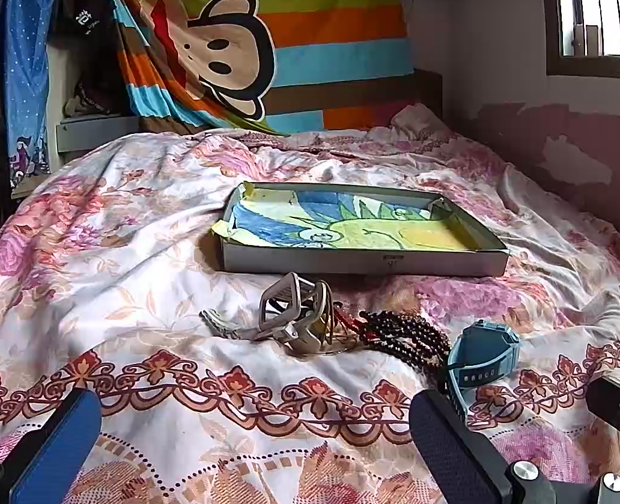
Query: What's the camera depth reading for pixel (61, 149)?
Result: 1300 millimeters
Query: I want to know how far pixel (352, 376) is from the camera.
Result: 237 millimeters
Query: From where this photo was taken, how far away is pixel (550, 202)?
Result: 943 millimeters
